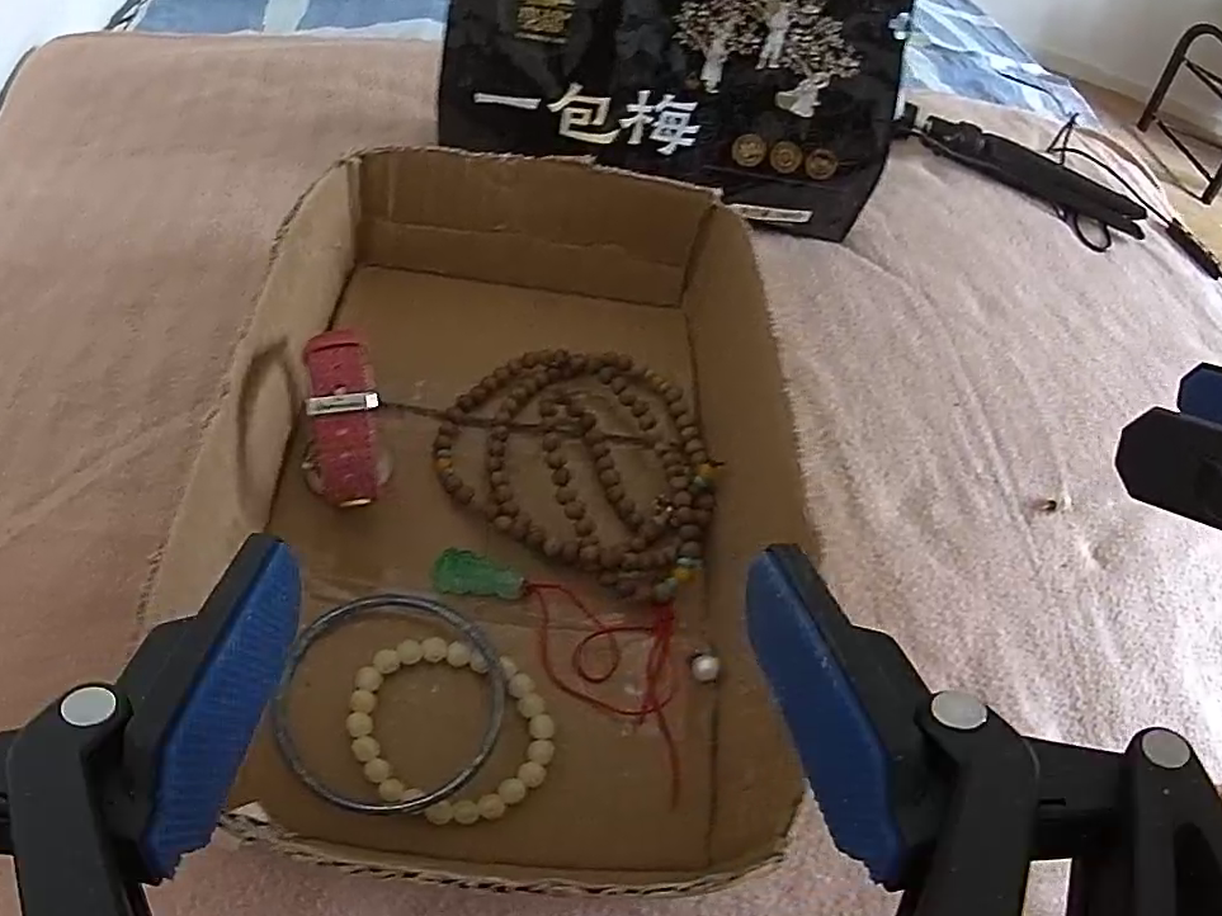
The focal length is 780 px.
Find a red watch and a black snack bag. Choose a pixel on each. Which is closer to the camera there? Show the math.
Red watch: pixel (347, 472), depth ≈ 23.3 cm
Black snack bag: pixel (636, 43), depth ≈ 35.5 cm
Compare the depths: 23.3 < 35.5
Closer to the camera: red watch
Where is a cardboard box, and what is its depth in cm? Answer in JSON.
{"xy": [459, 260], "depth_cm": 34.7}
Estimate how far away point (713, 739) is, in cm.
21.9
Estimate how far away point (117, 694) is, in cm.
7.4
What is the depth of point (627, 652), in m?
0.238
